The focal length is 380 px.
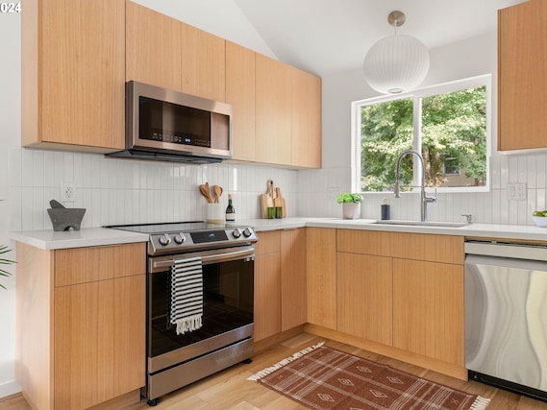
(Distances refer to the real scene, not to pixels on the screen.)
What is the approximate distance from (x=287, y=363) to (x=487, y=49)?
2614 mm

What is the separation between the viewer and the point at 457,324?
7.34 ft

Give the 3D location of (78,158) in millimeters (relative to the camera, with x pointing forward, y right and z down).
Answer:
(2411, -1207, -286)

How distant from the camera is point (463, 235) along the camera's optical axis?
7.22 feet

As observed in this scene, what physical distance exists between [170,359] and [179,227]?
80 centimetres

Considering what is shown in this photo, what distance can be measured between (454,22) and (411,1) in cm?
34

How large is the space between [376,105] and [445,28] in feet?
2.81

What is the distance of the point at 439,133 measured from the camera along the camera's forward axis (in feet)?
10.0

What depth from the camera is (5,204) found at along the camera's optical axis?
85.6 inches

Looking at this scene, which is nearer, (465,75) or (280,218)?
(465,75)

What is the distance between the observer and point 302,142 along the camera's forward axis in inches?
138

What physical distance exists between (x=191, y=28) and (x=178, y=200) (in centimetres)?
121

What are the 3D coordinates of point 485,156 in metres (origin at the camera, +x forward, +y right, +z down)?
(2.79, 1.58, -0.36)

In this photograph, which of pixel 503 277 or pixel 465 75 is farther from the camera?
pixel 465 75

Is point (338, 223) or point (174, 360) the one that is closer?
point (174, 360)

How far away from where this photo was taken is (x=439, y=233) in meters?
2.30

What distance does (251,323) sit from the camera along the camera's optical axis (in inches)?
101

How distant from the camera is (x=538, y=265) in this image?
1961mm

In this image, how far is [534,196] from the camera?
2499 mm

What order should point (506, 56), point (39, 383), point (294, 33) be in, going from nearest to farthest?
point (39, 383) < point (506, 56) < point (294, 33)

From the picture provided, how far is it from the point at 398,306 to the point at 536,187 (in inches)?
47.8

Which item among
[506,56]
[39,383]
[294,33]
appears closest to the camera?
[39,383]

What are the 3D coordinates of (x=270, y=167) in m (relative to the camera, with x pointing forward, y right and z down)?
(3.59, -0.03, -0.35)
